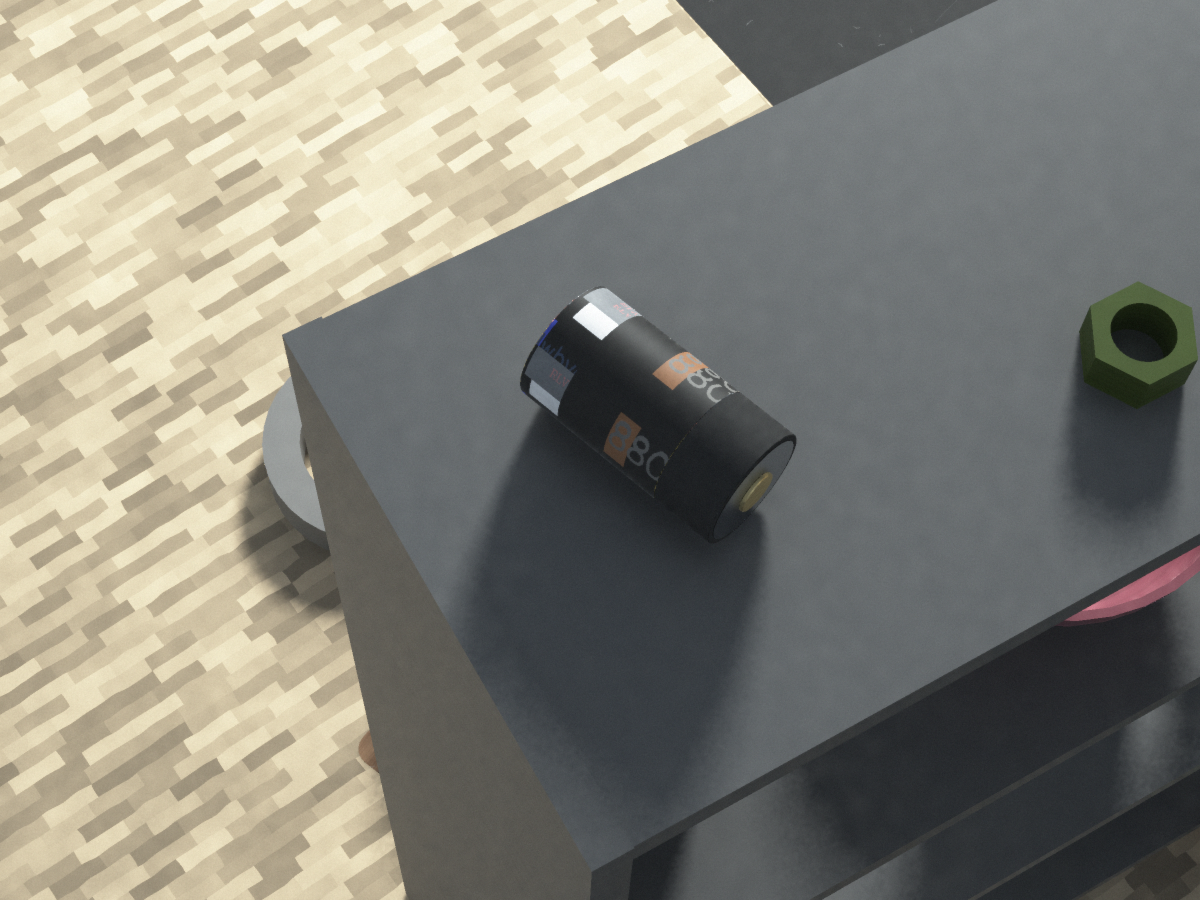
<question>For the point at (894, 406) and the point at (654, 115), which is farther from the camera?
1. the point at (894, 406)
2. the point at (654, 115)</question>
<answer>2</answer>
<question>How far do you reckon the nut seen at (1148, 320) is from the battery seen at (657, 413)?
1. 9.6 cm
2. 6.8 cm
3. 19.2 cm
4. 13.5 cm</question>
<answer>4</answer>
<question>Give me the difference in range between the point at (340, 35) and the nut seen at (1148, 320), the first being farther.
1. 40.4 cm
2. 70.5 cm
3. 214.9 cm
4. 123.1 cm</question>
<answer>2</answer>
